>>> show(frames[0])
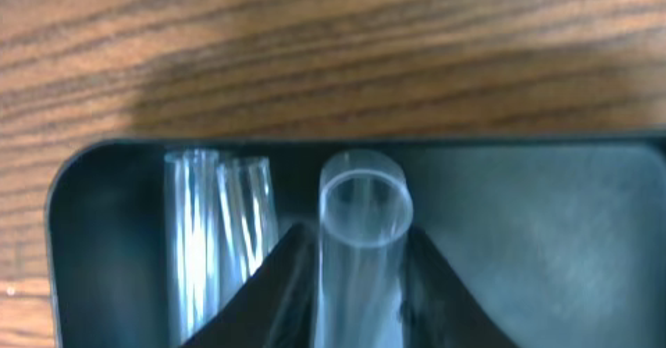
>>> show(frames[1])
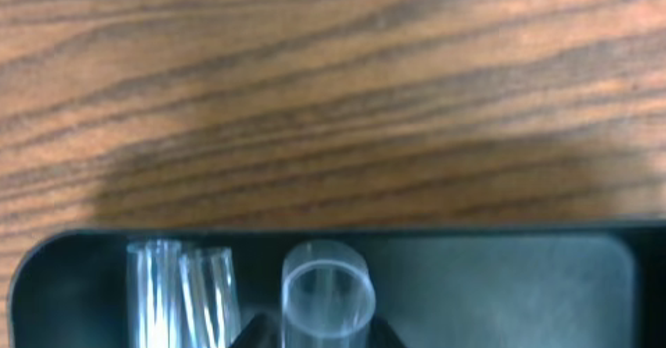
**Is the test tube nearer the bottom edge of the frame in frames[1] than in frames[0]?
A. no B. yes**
B

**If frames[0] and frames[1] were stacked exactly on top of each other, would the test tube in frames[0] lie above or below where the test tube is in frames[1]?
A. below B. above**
B

